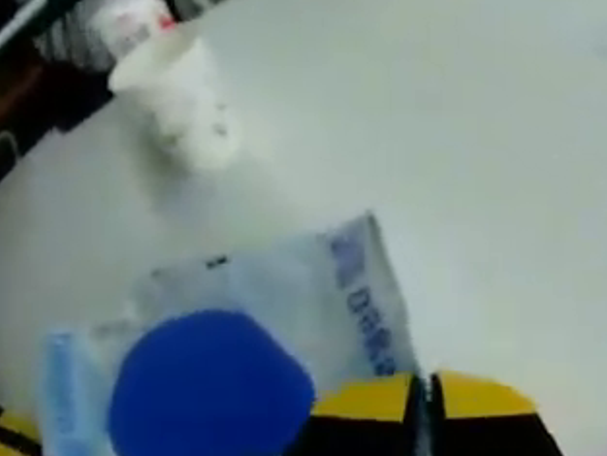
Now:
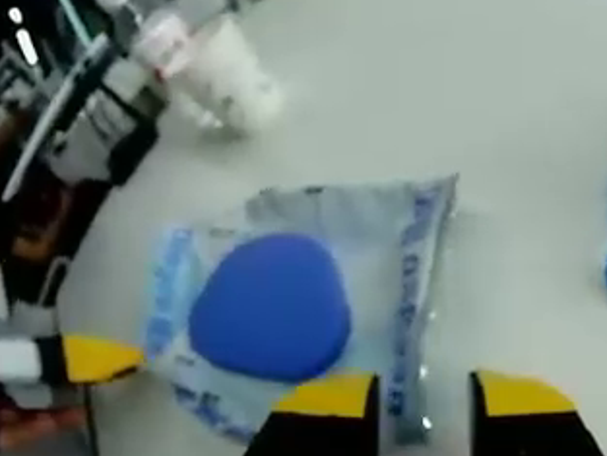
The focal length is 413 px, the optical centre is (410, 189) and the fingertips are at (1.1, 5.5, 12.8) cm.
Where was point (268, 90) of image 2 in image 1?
[224, 133]
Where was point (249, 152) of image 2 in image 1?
[187, 196]
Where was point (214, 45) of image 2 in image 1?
[172, 71]
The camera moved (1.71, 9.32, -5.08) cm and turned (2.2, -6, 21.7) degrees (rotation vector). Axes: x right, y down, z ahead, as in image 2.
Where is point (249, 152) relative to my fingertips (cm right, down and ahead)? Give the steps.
Match in image 1: (187, 196)
Lens distortion: too large to triangulate
Depth by eye ≈ 29.4 cm
Right of the camera ≈ -12.2 cm
Down from the camera ≈ -2.8 cm
Offset = (right, down, depth) − fingertips = (-12.2, -2.8, 29.4) − (1.1, 5.5, 12.8) = (-13.3, -8.3, 16.6) cm
Would the fingertips close on that exact spot? no
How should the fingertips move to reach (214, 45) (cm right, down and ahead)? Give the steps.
Match in image 1: (172, 71)
Lens distortion: too large to triangulate
Depth by eye ≈ 25.2 cm
Right of the camera ≈ -13.7 cm
Down from the camera ≈ -10.0 cm
Offset = (right, down, depth) − fingertips = (-13.7, -10.0, 25.2) − (1.1, 5.5, 12.8) = (-14.8, -15.5, 12.4) cm
Would the fingertips close on that exact spot? no
